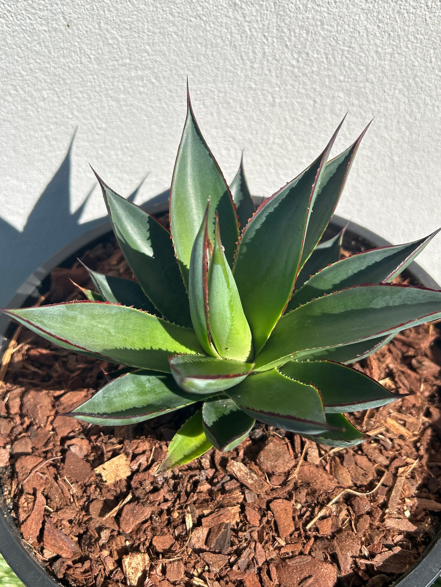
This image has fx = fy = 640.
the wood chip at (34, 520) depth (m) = 0.503
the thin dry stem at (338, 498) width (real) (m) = 0.003
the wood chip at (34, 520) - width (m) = 0.012
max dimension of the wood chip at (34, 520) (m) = 0.040
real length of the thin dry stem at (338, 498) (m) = 0.075
